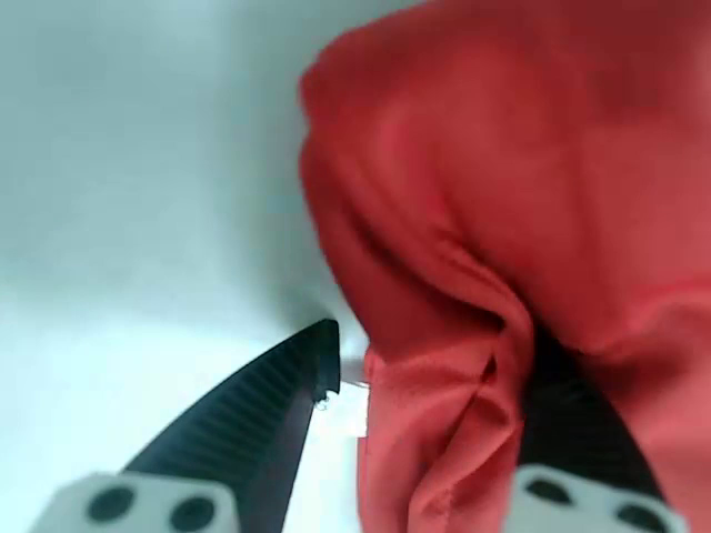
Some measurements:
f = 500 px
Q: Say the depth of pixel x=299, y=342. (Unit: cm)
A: The photo places pixel x=299, y=342 at a depth of 12.2 cm.
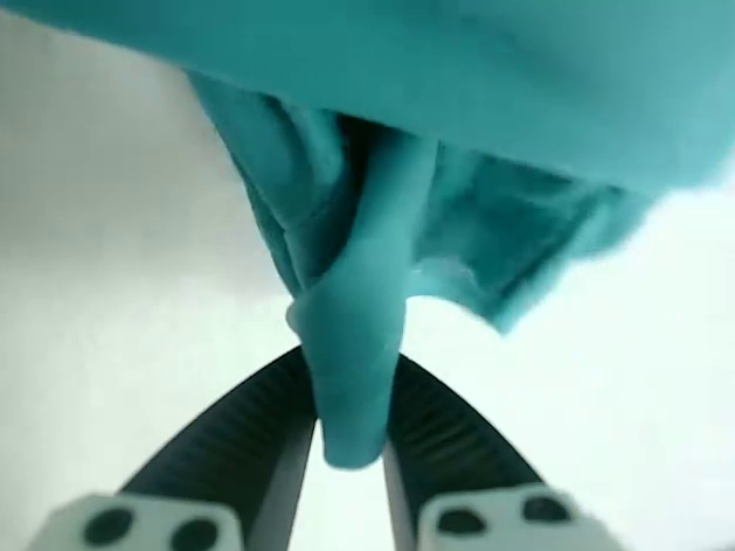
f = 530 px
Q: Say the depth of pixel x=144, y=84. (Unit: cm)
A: The photo places pixel x=144, y=84 at a depth of 12.6 cm.
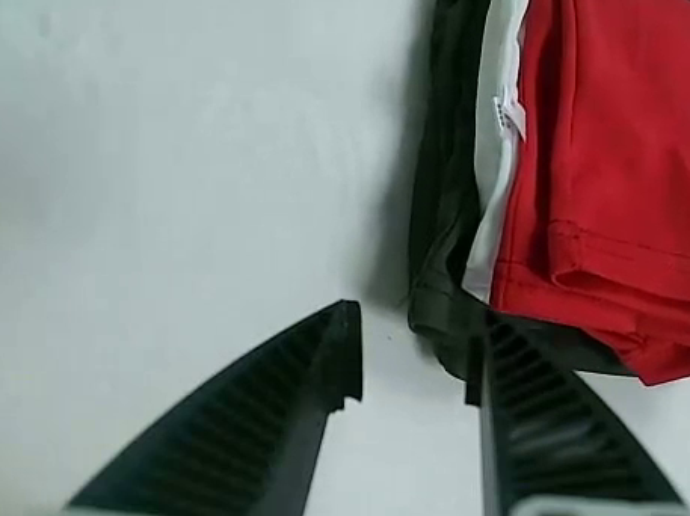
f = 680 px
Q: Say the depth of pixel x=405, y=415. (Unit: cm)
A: The photo places pixel x=405, y=415 at a depth of 28.1 cm.
